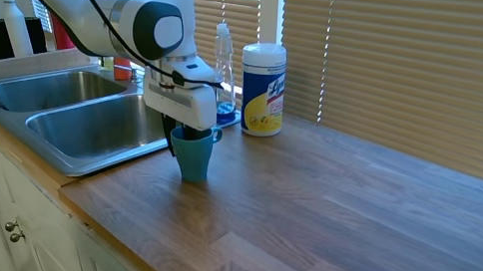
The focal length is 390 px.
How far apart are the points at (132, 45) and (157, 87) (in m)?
0.188
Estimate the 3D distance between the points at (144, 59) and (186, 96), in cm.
11.7
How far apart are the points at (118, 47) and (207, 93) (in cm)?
16.4
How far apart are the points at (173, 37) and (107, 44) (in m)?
0.102
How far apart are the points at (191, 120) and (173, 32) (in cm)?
16.0
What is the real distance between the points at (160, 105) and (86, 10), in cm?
22.5
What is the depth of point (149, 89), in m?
0.793
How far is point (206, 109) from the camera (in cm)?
69.0
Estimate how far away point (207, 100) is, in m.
0.686
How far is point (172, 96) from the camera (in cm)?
74.2
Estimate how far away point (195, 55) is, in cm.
70.0
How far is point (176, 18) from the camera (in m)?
0.608
